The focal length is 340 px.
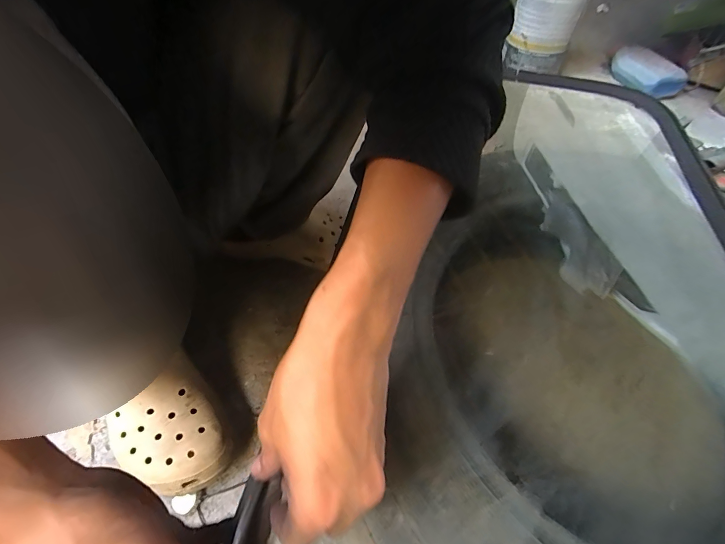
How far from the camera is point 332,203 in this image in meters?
0.65

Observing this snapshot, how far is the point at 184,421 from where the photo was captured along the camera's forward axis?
13.86 inches

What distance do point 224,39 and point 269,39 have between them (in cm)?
3.4

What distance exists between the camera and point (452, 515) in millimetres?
210

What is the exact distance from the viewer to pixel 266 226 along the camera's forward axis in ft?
1.53

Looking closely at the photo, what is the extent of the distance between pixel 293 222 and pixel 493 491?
1.257ft

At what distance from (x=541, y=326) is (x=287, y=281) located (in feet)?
1.51

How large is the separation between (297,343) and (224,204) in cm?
23.1

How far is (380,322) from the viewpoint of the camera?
0.17 m

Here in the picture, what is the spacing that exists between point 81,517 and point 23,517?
2.3cm

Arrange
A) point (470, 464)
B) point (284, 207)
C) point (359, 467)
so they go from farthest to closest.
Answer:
point (284, 207), point (470, 464), point (359, 467)

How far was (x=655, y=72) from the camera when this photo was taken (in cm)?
83.2

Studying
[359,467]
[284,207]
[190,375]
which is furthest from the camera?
[284,207]

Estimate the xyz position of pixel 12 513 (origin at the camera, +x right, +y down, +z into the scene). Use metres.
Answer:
(-0.158, 0.109, 0.154)

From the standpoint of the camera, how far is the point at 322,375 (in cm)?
15.5

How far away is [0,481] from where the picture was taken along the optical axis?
0.526ft

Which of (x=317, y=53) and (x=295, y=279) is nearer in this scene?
(x=317, y=53)

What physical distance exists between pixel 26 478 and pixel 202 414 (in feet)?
0.65

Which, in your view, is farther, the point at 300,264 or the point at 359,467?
the point at 300,264

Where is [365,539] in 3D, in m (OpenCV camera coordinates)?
(0.003, 0.263, 0.334)

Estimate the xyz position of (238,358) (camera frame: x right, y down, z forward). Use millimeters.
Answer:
(-161, 113, 444)

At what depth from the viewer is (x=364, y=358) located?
164mm
